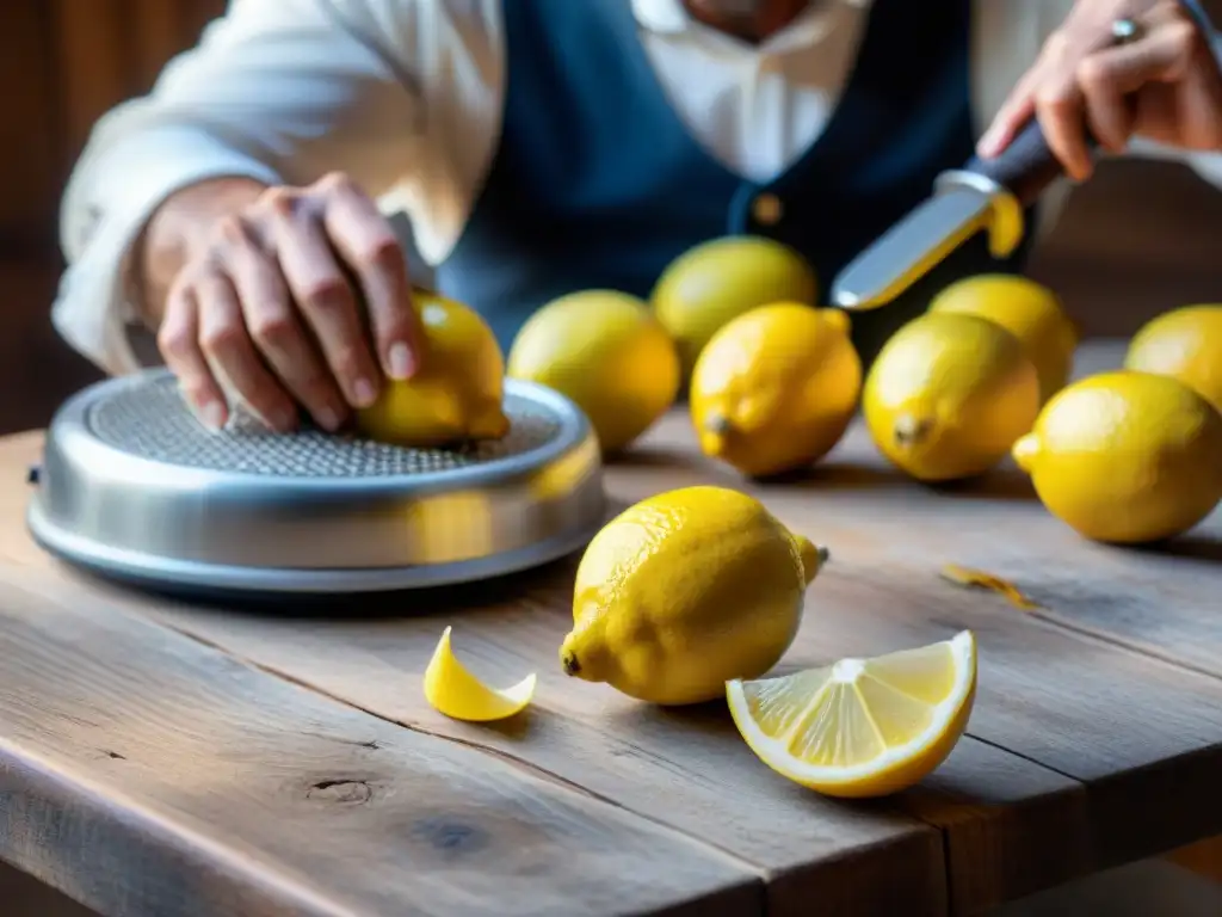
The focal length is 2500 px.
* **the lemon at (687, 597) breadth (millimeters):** 62
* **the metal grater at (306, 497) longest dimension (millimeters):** 197
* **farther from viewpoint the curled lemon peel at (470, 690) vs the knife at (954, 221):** knife
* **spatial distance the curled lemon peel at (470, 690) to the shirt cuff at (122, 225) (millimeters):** 436
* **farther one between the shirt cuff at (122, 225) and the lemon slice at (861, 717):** shirt cuff
